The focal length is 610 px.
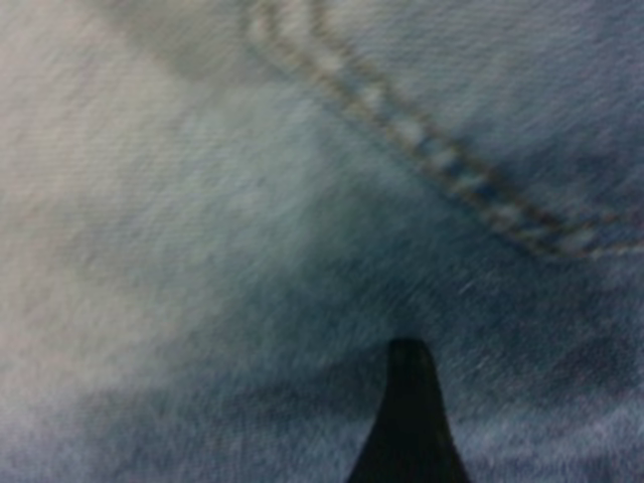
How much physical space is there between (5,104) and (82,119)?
0.01 metres

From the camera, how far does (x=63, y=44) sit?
0.345 ft

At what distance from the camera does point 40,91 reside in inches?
4.21

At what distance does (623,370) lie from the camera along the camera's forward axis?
0.13m

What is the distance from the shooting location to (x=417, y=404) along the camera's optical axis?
9.9 cm

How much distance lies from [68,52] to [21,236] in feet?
0.11

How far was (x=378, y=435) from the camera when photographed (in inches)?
3.55

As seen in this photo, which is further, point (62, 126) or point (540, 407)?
point (540, 407)

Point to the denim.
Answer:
(253, 201)

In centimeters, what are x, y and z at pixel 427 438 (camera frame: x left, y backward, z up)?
(-1.4, -8.9, -2.7)

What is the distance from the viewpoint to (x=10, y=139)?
0.357 feet

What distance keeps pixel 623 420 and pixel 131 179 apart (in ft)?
0.35

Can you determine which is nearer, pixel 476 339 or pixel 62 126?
pixel 62 126

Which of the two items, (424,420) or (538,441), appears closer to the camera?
(424,420)

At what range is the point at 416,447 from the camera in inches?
3.41

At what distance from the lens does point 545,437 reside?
0.425ft

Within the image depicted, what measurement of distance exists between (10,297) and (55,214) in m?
0.02

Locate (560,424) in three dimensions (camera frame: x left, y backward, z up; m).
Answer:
(-0.048, -0.129, -0.037)
